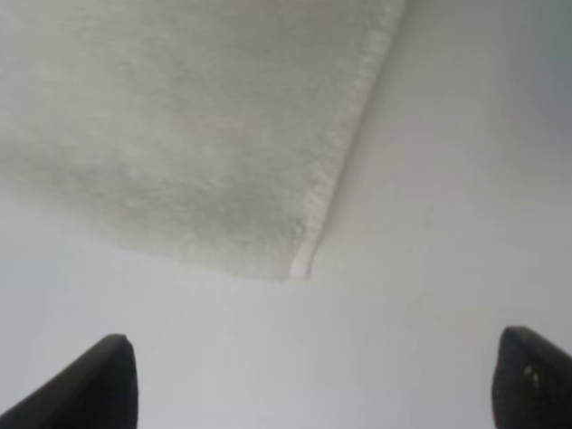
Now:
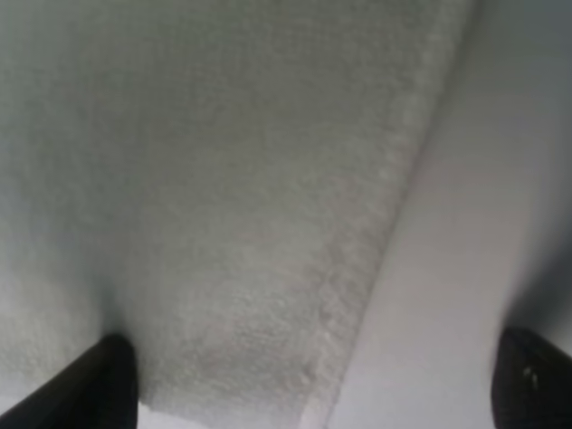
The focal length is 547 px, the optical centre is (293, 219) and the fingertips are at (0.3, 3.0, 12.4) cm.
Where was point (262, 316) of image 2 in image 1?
[265, 178]
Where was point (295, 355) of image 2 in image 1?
[291, 211]
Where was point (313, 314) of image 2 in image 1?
[304, 181]
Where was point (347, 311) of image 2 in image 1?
[329, 176]
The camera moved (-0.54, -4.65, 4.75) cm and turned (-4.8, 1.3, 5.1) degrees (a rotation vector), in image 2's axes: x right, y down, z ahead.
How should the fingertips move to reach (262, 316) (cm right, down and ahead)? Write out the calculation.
Match in image 1: (265, 178)
Lens distortion: small
Corrected for the turn = (265, 178) rotated by (4.8, -1.3, -5.1) degrees = (247, 135)
Disparity in y = 135 − 316 = -181 px
Pixels from centre = 135 − 219 = -84 px
Depth = (focal length × move down − pixels from centre × move ahead) / disparity = (547 × (-4.65) − (-84) × 4.75) / (-181) = (-2543.55 − (-399)) / (-181) = -2144.55 / (-181) = 11.8 cm
Right of the camera = (x − centre x) × depth / focal length = (262 − 293) × 11.8 / 547 = -0.7 cm
Down from the camera = (y − centre y) × depth / focal length = (316 − 219) × 11.8 / 547 = 2.1 cm
Offset = (right, down, depth) − fingertips = (-0.7, 2.1, 11.8) − (0.3, 3.0, 12.4) = (-1.0, -0.9, -0.6) cm
Is that point where the fingertips would close? maybe
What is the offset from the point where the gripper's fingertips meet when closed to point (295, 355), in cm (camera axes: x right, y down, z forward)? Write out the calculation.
Match in image 1: (291, 211)
Lens distortion: small
Corrected for the turn = (291, 211) rotated by (4.8, -1.3, -5.1) degrees = (276, 166)
Disparity in y = 166 − 355 = -189 px
Pixels from centre = 166 − 219 = -53 px
Depth = (focal length × move down − pixels from centre × move ahead) / disparity = (547 × (-4.65) − (-53) × 4.75) / (-189) = (-2543.55 − (-251.75)) / (-189) = -2291.8 / (-189) = 12.1 cm
Right of the camera = (x − centre x) × depth / focal length = (295 − 293) × 12.1 / 547 = 0.0 cm
Down from the camera = (y − centre y) × depth / focal length = (355 − 219) × 12.1 / 547 = 3.0 cm
Offset = (right, down, depth) − fingertips = (0.0, 3.0, 12.1) − (0.3, 3.0, 12.4) = (-0.3, 0.0, -0.3) cm
Is that point where the fingertips would close? yes
